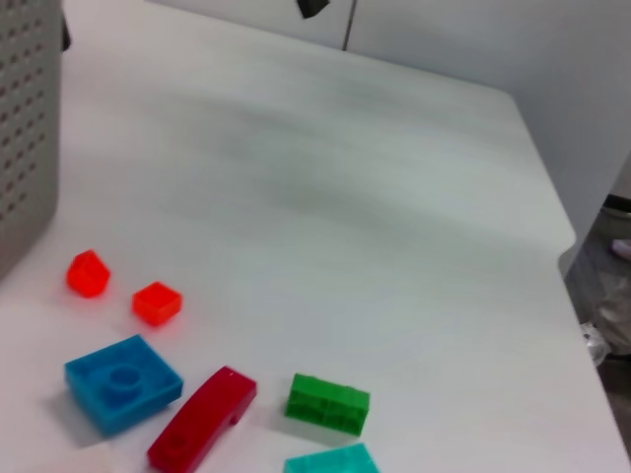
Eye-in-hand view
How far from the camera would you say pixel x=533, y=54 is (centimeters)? Roughly 75.3 cm from the viewpoint.
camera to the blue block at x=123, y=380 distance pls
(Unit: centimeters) It's about 23.0 cm away.
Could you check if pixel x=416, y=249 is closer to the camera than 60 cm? yes
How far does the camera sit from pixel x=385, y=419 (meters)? Roughly 0.250 m from the viewpoint.
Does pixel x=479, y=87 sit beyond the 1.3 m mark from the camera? no
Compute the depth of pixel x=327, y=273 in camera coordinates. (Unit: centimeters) Approximately 33.2 cm.
